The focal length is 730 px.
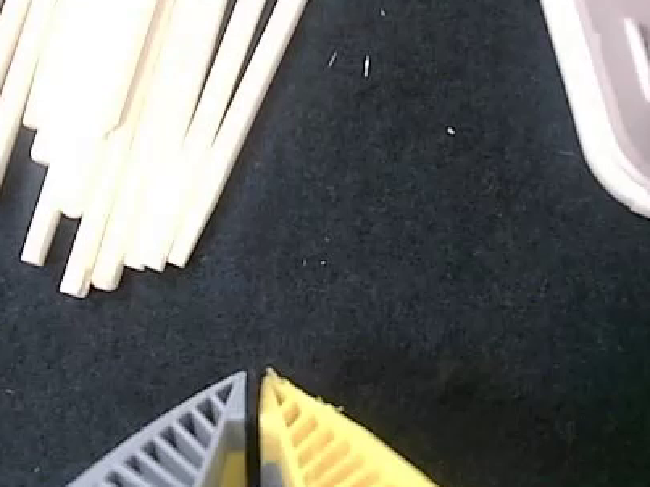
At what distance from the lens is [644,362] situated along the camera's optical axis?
0.456ft

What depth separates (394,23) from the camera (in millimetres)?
161

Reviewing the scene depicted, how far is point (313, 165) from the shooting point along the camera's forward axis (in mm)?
156

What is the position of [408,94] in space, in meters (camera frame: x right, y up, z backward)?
(0.018, 0.031, -0.157)

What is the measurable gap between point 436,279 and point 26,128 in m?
0.097

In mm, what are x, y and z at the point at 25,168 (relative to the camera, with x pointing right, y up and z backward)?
(-67, 17, -164)

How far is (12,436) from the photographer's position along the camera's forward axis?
149 millimetres

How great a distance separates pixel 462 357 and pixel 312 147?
53mm

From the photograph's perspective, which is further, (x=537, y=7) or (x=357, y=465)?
(x=537, y=7)

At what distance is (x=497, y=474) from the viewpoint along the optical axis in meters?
0.137

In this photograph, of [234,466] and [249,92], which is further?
[249,92]

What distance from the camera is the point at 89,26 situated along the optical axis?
166 mm

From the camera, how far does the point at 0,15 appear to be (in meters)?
0.170

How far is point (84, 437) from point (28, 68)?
0.274 ft

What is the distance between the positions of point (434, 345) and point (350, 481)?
1.87 inches

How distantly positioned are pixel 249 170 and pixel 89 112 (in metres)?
0.038

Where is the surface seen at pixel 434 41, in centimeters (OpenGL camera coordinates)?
(2.3, 4.3, -15.9)

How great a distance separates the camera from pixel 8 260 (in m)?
0.159

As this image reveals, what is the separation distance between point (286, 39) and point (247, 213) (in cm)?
3.9

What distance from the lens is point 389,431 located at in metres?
0.141
